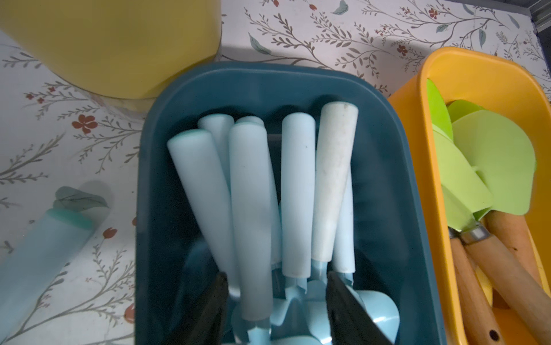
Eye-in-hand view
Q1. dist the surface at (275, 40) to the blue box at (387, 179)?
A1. 6.5 in

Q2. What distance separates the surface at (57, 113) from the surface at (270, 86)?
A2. 6.2 in

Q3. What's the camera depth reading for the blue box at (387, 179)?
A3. 5.9 in

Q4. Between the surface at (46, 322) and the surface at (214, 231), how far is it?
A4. 4.9 in

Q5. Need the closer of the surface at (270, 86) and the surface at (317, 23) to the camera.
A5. the surface at (270, 86)

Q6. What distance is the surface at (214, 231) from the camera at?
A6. 4.4 in

